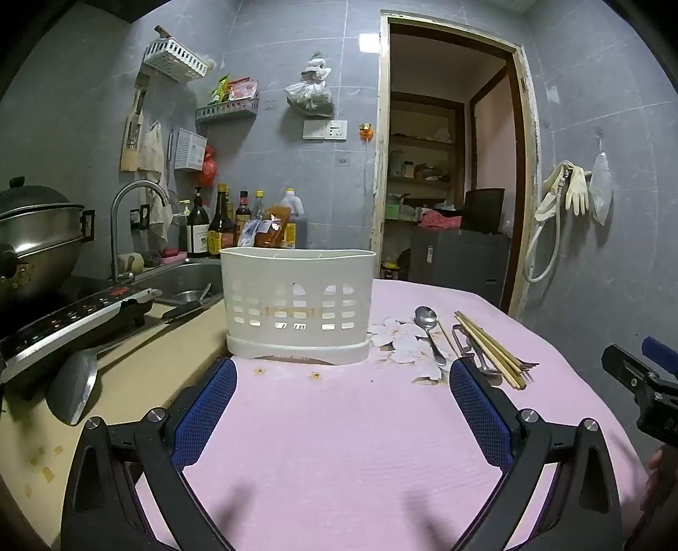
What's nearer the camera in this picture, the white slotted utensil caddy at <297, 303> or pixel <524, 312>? the white slotted utensil caddy at <297, 303>
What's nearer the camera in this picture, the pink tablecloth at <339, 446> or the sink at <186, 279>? the pink tablecloth
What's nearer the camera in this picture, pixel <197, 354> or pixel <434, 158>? pixel <197, 354>
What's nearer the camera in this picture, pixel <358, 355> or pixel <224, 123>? pixel <358, 355>
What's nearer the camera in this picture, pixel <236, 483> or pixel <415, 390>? pixel <236, 483>
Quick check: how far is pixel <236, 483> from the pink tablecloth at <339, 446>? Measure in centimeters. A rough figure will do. 9 cm
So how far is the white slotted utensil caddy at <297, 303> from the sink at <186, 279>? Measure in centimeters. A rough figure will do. 69 cm
